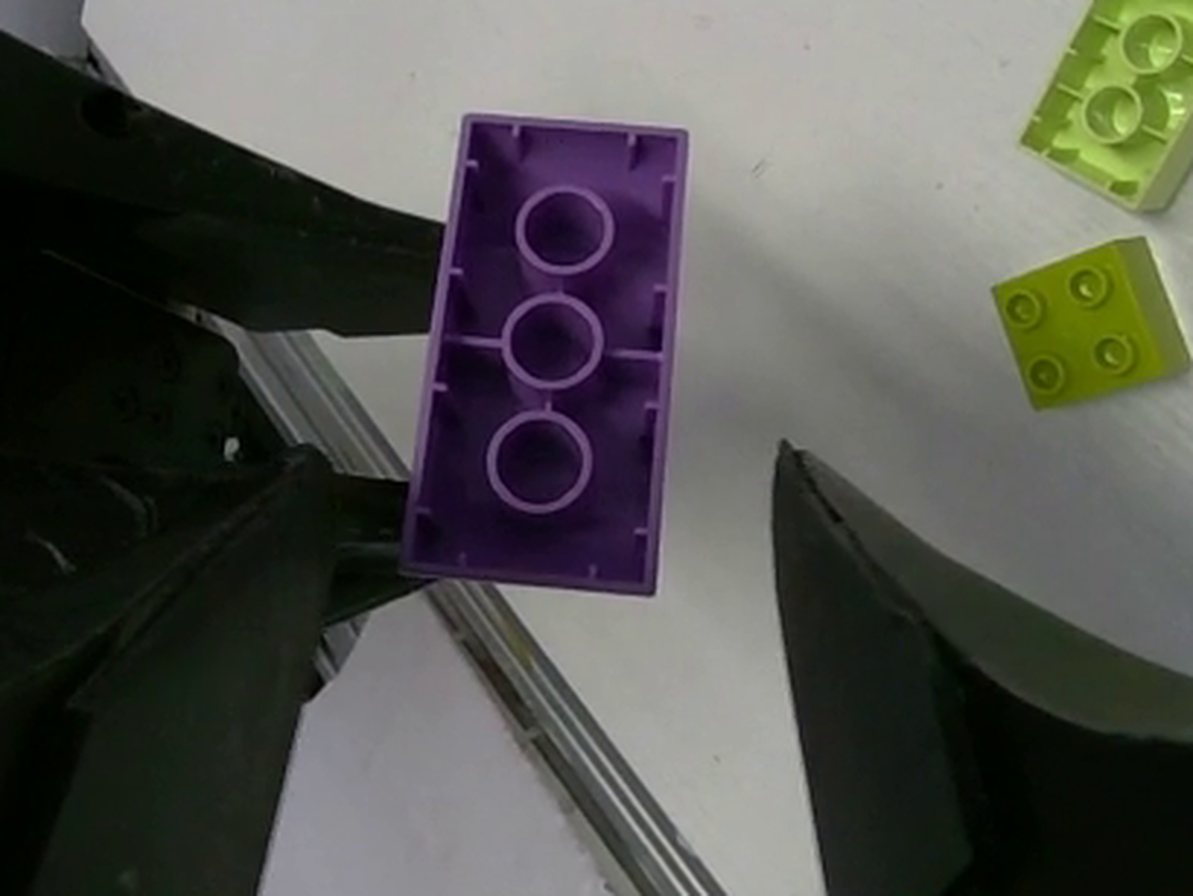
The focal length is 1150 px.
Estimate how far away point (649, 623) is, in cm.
39.1
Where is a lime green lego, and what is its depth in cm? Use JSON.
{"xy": [1168, 39], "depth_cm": 24.1}
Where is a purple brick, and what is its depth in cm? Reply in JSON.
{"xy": [538, 459], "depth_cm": 14.8}
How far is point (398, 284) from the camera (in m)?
0.182
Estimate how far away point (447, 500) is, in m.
0.147
